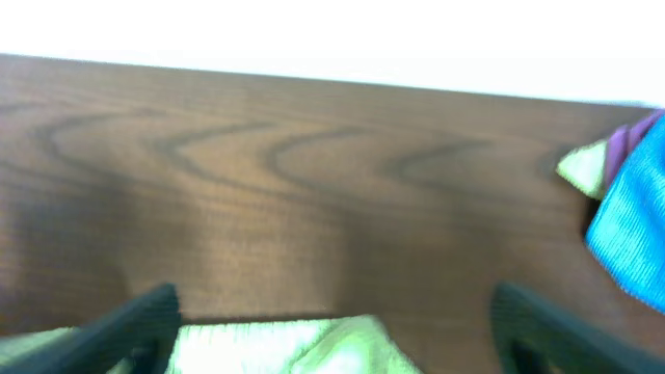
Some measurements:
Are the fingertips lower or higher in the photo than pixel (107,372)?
higher

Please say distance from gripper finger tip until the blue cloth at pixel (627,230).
about 0.252 meters

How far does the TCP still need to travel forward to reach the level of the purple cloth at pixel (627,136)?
about 0.185 meters

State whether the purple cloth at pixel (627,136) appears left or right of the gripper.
right

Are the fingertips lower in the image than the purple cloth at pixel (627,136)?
yes

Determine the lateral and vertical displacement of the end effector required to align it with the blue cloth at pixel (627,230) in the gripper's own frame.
right 0.209 meters; down 0.055 meters

